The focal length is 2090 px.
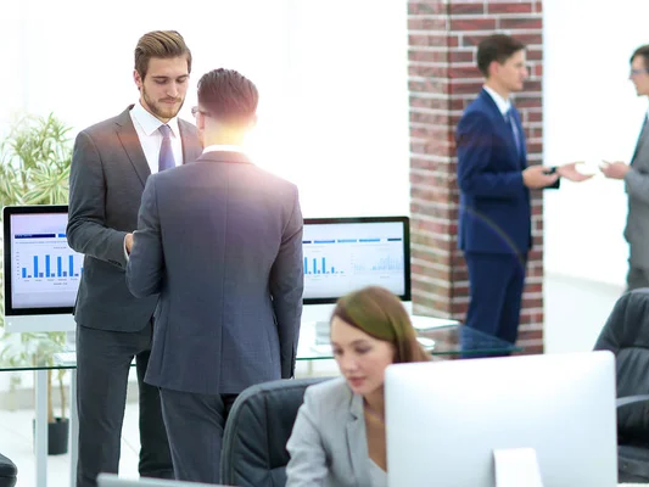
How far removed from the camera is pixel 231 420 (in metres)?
4.34

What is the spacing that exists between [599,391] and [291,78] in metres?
6.96

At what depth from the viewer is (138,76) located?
614 centimetres

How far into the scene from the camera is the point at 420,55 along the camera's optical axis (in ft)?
33.9

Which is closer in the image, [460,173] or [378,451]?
[378,451]

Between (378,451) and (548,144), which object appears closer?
(378,451)

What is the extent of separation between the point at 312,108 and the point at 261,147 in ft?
1.12

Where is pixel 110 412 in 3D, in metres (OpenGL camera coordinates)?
(-0.64, -0.50, -6.23)

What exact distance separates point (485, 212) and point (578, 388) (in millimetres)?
6614

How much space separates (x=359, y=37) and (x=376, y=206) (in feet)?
2.80

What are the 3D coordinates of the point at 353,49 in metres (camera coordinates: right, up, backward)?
(0.15, 0.97, -10.43)

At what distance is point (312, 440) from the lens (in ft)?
13.0

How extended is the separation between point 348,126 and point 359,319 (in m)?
6.50

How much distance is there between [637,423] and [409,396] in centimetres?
352

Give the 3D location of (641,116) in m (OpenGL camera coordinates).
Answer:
(1.50, 0.60, -9.88)

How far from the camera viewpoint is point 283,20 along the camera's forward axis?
10.3m

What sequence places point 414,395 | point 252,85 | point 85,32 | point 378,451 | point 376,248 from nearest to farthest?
point 414,395
point 378,451
point 252,85
point 376,248
point 85,32

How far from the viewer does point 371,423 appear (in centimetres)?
397

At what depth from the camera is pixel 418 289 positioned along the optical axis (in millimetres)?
10675

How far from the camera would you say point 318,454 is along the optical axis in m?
3.94

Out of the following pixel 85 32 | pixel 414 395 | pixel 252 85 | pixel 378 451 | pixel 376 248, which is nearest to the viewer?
pixel 414 395

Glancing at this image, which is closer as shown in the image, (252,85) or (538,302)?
(252,85)

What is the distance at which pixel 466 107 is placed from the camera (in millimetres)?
10082
